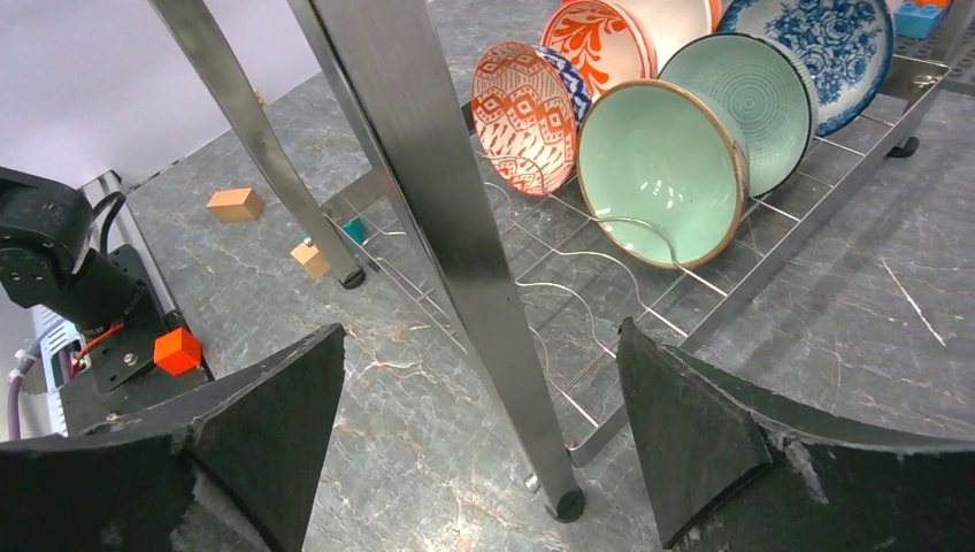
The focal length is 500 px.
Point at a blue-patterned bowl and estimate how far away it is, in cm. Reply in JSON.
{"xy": [577, 89], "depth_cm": 33.9}
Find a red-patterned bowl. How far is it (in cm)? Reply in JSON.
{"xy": [526, 127], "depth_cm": 42.7}
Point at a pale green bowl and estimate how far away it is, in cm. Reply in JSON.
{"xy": [661, 163], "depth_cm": 31.8}
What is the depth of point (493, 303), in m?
0.138
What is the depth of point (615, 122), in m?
0.315
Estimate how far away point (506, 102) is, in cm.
41.9
